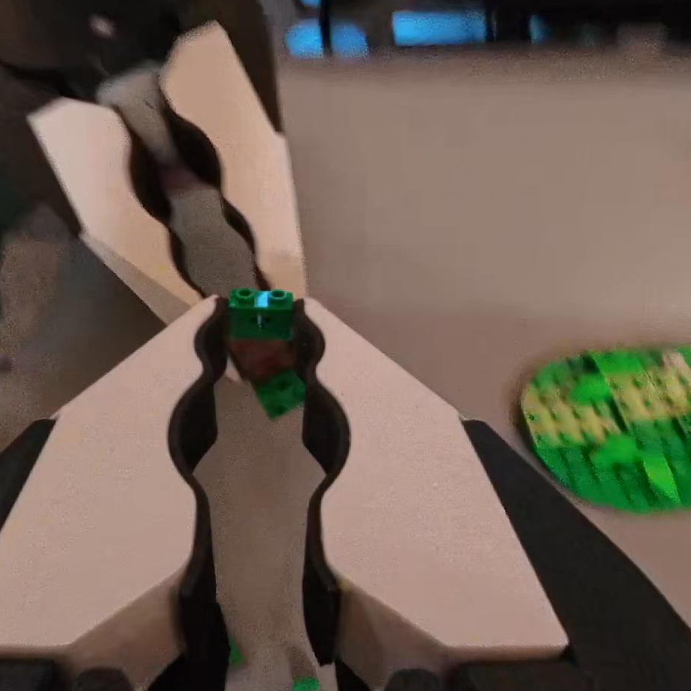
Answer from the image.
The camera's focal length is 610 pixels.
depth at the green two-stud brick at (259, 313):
0.146 m
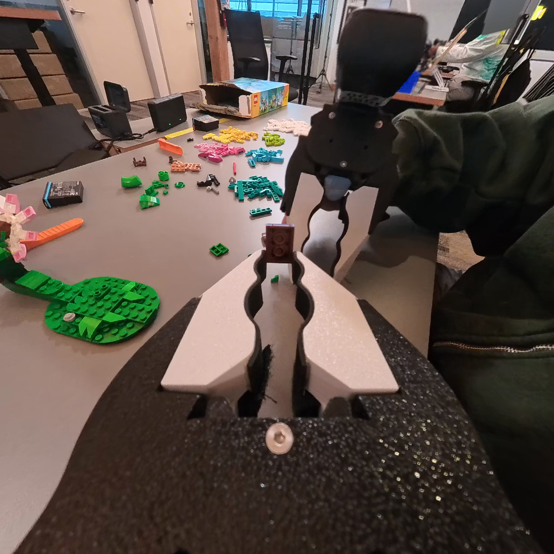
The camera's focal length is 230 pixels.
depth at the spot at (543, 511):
0.136 m
